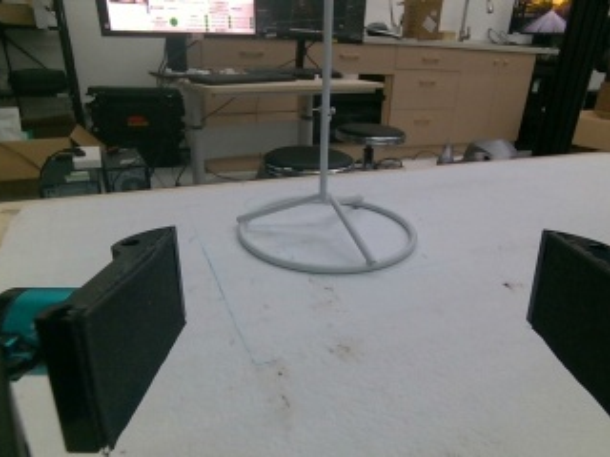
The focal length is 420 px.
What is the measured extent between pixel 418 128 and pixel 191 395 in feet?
8.859

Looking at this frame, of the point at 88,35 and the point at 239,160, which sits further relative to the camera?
the point at 88,35

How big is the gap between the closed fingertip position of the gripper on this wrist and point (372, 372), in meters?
0.101

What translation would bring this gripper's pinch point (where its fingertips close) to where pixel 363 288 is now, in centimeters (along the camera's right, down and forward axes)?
(2.4, 3.0, 14.5)

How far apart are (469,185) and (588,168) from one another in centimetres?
21.9

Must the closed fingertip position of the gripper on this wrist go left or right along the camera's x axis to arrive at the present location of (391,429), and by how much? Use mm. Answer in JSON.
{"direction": "right", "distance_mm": 22}

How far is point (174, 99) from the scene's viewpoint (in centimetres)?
246.6

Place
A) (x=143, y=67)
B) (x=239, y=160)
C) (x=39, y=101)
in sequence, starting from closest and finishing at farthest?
(x=239, y=160) → (x=39, y=101) → (x=143, y=67)

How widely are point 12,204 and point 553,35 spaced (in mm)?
3478

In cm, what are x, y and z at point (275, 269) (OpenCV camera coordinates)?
(-2.0, 2.7, 27.7)

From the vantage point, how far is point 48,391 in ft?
0.582

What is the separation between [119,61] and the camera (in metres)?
2.762

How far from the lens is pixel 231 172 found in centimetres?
212.2

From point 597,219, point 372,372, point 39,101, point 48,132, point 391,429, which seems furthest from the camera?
point 39,101

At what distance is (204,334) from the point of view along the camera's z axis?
8.48 inches

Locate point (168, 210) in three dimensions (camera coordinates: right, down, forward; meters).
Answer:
(-0.121, -0.016, 0.369)

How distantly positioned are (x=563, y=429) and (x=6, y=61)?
3.362 m

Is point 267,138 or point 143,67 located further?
point 143,67

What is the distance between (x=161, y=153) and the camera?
2.580m

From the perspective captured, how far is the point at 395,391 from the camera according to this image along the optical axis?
7.16 inches

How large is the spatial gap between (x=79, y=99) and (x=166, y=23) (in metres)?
1.300

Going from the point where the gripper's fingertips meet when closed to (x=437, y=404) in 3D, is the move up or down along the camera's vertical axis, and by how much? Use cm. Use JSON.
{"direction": "down", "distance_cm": 6.8}

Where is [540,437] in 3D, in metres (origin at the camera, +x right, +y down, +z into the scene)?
(0.093, 0.083, 0.161)

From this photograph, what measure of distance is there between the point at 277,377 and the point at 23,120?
8.962 feet

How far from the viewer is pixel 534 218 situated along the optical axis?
14.84 inches

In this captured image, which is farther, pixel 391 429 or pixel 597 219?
pixel 597 219

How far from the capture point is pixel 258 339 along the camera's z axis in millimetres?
212
